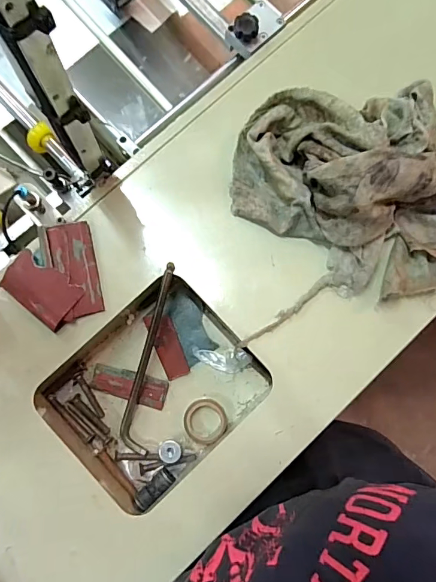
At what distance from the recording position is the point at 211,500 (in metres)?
0.380

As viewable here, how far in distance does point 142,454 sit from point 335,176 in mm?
334

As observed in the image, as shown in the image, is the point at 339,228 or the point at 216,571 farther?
the point at 339,228

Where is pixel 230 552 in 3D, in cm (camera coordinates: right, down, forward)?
(1.0, 20.3, 31.1)

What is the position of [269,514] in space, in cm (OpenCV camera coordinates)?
(4.2, 18.1, 32.6)

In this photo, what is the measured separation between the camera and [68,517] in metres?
0.375

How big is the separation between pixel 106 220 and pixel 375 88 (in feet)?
1.117

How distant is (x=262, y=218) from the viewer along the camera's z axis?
1.350 feet

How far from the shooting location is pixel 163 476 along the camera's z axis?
420mm

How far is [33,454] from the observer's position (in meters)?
0.382

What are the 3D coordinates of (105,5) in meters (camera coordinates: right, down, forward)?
(-0.149, -0.379, 0.559)

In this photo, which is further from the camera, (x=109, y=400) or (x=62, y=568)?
(x=109, y=400)

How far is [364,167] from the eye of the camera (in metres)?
0.365

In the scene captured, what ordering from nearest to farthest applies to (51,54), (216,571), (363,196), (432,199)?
(51,54) → (216,571) → (363,196) → (432,199)

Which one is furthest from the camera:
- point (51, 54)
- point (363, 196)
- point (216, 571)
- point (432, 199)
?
point (432, 199)

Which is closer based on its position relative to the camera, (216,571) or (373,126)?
(216,571)

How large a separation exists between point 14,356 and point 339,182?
34.6 centimetres

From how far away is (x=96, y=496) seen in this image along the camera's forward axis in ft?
1.250

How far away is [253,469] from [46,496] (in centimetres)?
19.5

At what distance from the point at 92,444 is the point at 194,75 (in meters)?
0.481

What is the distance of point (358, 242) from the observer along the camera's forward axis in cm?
40.1

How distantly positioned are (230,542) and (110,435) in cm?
17.6

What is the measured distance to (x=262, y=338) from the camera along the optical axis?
1.330 feet
